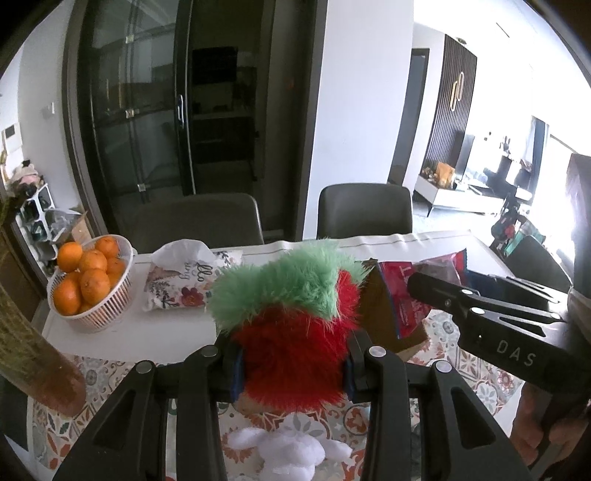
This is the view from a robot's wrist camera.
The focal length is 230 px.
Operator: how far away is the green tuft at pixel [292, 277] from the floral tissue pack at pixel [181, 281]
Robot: About 36.4 centimeters
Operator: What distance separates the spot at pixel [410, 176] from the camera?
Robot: About 257.4 centimeters
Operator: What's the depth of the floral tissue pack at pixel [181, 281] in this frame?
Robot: About 38.0 centimeters
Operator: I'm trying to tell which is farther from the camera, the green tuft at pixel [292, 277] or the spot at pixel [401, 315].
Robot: The spot at pixel [401, 315]
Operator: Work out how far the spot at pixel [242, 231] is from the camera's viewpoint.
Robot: About 55.1 centimeters
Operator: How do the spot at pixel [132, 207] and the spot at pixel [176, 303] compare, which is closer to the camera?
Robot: The spot at pixel [176, 303]
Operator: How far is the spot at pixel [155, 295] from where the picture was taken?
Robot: About 36.4 centimeters
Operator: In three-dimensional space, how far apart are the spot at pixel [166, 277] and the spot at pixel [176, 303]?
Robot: About 5.4 centimeters
